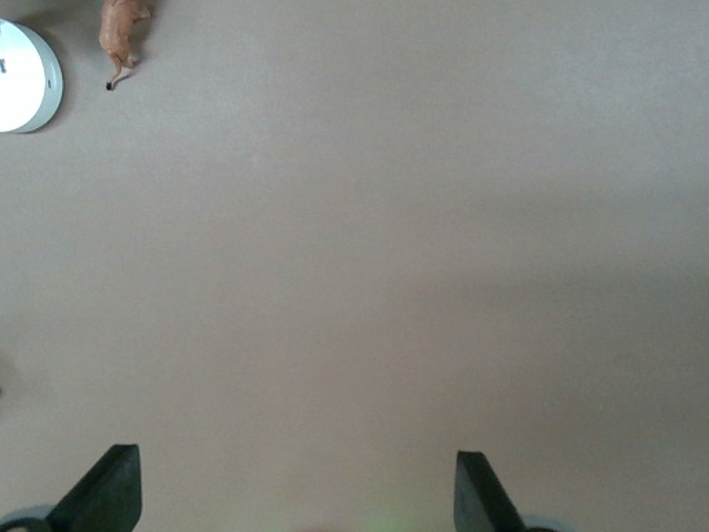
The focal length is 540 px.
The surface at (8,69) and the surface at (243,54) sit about 9.7 inches from each other.
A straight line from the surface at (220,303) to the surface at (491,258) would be 13.0 inches long.
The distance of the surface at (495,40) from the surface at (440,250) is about 9.2 inches.
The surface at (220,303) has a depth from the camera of 25.4 inches.
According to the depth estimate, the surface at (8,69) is 21.7 inches from the camera.
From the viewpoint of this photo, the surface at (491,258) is 25.0 inches away.
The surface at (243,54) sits 22.9 inches from the camera.
